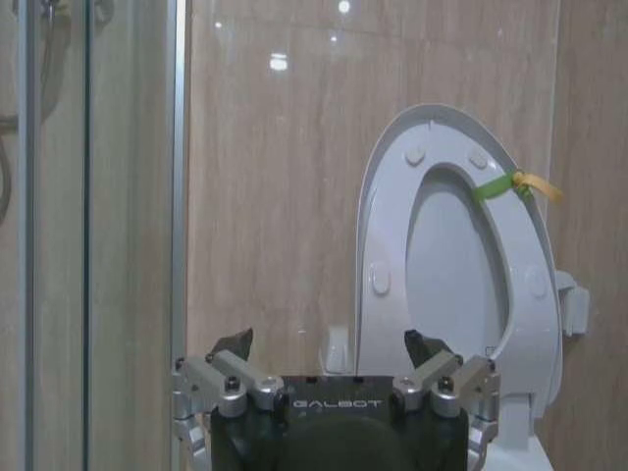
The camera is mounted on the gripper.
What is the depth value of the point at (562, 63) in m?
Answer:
The camera's distance to the point at (562, 63) comes out to 0.935 m.
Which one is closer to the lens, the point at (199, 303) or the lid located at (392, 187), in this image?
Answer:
Between the lid located at (392, 187) and the point at (199, 303), the nearer to the camera turns out to be the lid located at (392, 187).
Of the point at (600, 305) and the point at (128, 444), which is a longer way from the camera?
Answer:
From the camera's viewpoint, the farther of the point at (600, 305) and the point at (128, 444) is the point at (600, 305).
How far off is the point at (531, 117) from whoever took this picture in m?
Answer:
The camera sees the point at (531, 117) at a depth of 0.960 m.
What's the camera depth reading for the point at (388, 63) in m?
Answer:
In this image, the depth of the point at (388, 63) is roughly 0.906 m.
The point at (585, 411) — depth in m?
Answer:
The distance between the lens and the point at (585, 411) is 0.836 m.
